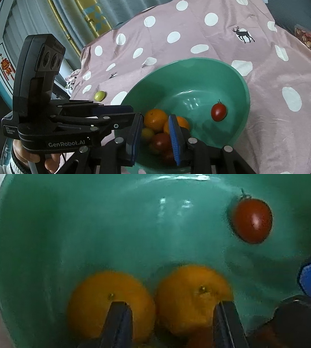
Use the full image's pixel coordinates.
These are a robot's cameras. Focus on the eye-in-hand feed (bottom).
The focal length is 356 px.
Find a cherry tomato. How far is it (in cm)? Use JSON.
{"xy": [253, 219], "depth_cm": 23.5}
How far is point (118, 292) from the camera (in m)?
0.17
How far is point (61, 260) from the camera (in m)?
0.20
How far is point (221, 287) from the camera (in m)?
0.19
